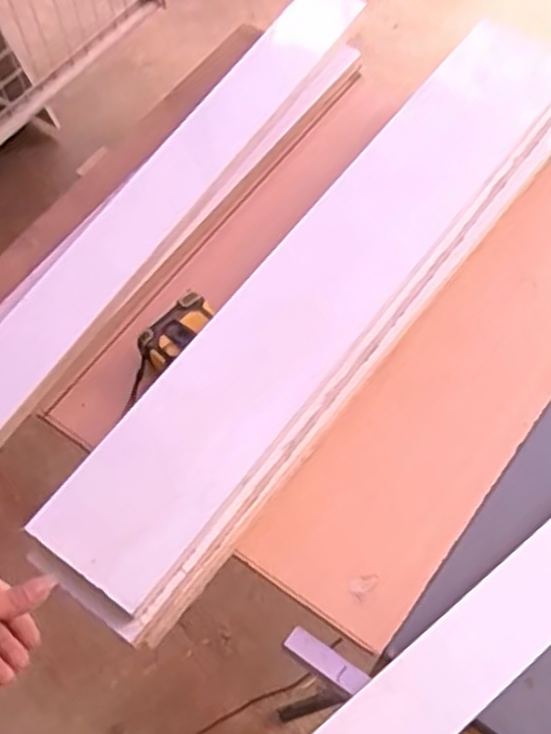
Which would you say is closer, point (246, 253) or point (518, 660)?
point (518, 660)

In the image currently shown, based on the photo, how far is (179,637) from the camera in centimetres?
146.5

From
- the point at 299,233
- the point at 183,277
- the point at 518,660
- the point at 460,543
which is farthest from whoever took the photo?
the point at 183,277

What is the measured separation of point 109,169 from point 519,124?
1.460 feet

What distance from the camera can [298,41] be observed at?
94.1cm

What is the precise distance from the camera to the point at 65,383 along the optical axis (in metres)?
0.763

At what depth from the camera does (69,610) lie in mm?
1458

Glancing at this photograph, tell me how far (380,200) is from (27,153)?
1615 millimetres

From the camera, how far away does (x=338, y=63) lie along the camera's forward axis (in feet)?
3.067

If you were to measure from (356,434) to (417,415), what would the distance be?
0.202 ft

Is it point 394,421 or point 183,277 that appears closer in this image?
point 394,421

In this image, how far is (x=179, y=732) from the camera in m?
1.319

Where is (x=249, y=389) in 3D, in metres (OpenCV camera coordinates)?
(-0.023, 0.021, 0.671)

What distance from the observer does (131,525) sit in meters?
0.611

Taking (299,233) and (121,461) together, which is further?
(299,233)

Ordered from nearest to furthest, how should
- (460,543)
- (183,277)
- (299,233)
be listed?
1. (460,543)
2. (299,233)
3. (183,277)

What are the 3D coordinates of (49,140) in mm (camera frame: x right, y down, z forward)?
(-610, -606, 2126)

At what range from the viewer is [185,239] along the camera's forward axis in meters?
0.835

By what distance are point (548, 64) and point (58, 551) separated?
0.688m

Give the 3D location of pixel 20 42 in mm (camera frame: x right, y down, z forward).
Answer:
(-670, -843, 2089)

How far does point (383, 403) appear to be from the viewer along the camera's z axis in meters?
0.734

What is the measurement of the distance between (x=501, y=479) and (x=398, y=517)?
10.1cm

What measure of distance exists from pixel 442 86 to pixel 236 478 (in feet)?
1.516
